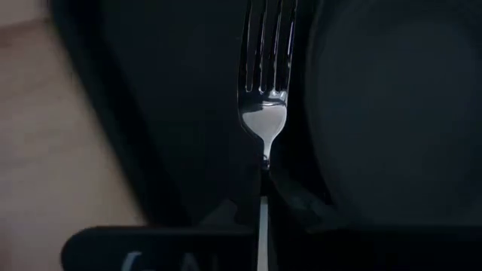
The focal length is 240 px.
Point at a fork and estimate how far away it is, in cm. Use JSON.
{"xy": [265, 63], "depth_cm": 11.2}
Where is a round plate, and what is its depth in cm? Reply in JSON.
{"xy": [394, 94], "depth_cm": 16.4}
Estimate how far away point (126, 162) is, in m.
0.129
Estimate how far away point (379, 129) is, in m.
0.164
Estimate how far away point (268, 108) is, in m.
0.110
